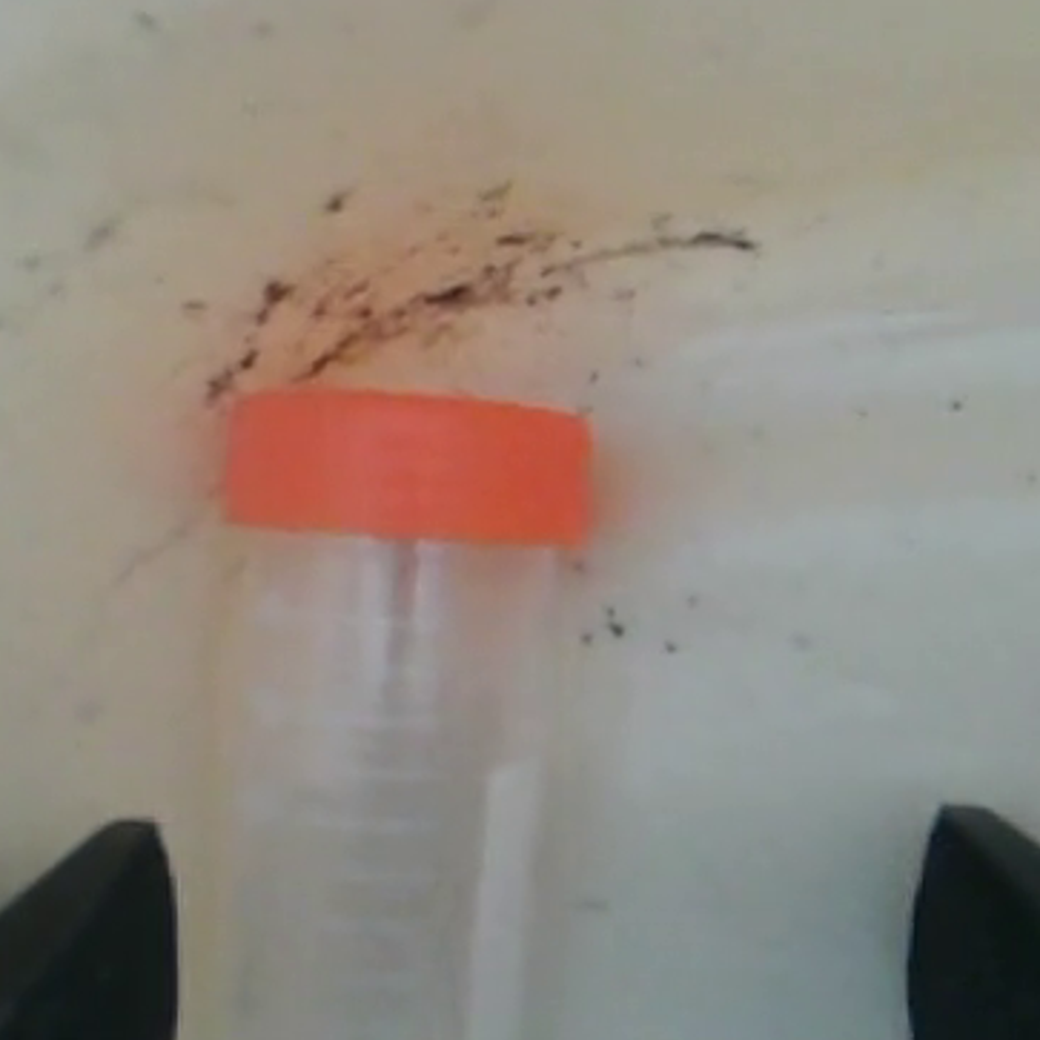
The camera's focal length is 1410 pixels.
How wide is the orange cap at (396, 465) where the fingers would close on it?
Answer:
12 millimetres
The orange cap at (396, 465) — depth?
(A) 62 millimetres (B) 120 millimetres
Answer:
B
